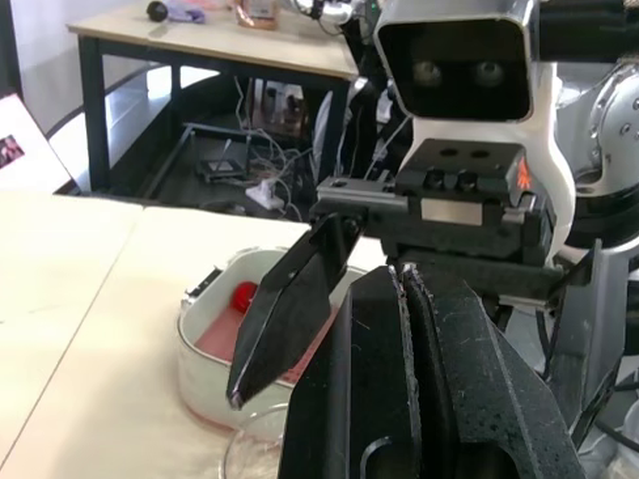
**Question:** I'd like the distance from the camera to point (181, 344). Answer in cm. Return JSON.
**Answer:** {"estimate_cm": 34}

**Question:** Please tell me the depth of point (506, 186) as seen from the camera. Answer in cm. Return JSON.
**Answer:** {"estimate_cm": 14}

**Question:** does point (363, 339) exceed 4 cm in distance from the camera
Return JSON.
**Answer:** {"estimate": true}

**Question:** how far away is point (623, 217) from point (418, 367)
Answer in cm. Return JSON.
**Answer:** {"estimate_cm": 23}

